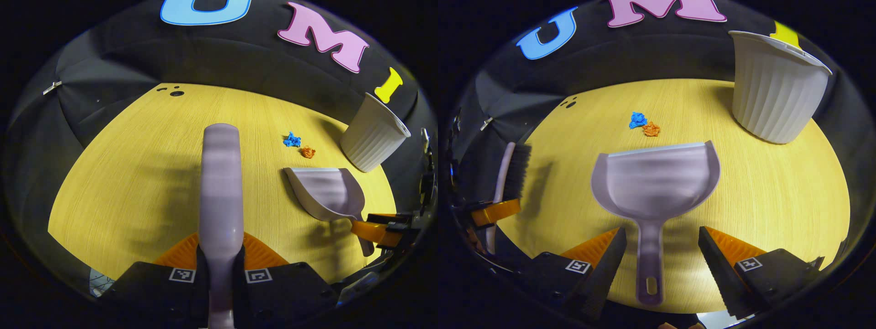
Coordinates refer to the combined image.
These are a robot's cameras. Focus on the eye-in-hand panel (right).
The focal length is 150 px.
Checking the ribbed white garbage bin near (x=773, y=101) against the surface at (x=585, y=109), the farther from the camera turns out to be the surface at (x=585, y=109).
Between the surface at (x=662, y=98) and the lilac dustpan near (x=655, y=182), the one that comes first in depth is the lilac dustpan near (x=655, y=182).
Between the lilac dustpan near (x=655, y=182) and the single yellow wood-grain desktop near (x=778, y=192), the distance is 21 cm.
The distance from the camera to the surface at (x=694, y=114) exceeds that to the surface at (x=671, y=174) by 9 cm.
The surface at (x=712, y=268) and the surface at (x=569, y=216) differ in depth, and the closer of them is the surface at (x=712, y=268).
